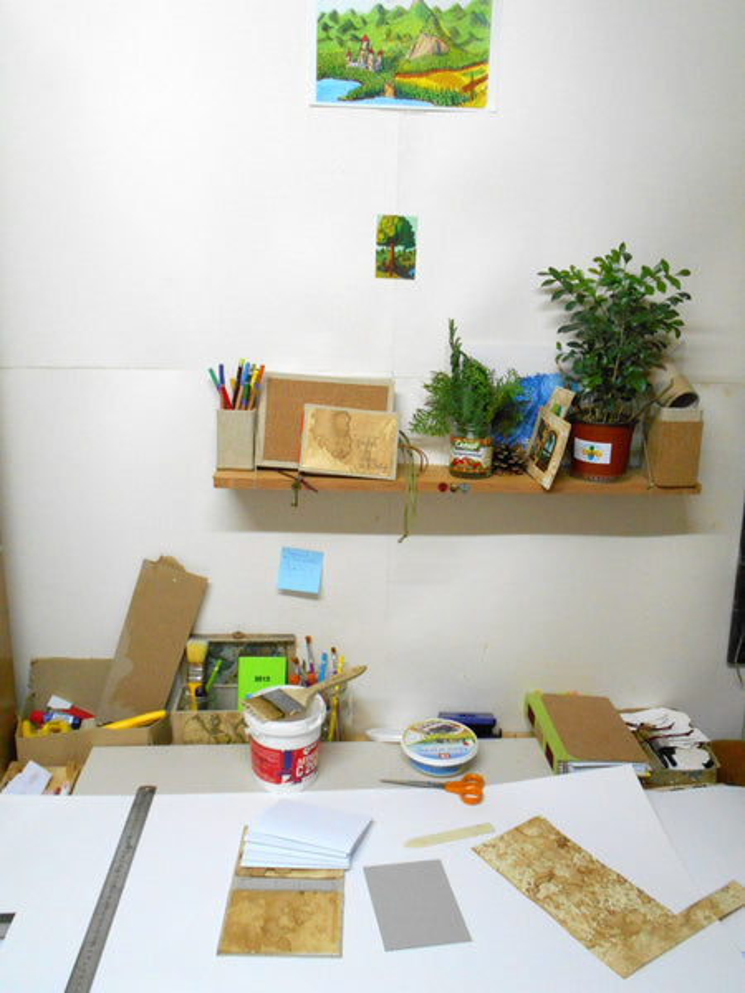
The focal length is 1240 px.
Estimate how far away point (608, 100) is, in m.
2.244
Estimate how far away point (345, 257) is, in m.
2.270
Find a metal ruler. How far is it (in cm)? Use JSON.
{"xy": [110, 894], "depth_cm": 190.0}
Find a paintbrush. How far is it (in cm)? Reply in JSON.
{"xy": [293, 697], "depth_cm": 216.4}
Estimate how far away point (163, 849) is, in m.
1.996
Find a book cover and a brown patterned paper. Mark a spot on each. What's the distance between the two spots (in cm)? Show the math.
Book cover: pixel (583, 732), depth: about 231.3 cm
Brown patterned paper: pixel (283, 912), depth: about 188.0 cm
Gap in the image plane: about 56.3 cm
Depth gap = 231.3 - 188.0 = 43.3 cm
Straight-line distance = sqrt(gap in the image plane^2 + depth gap^2) = sqrt(56.3^2 + 43.3^2) = 71.0 cm
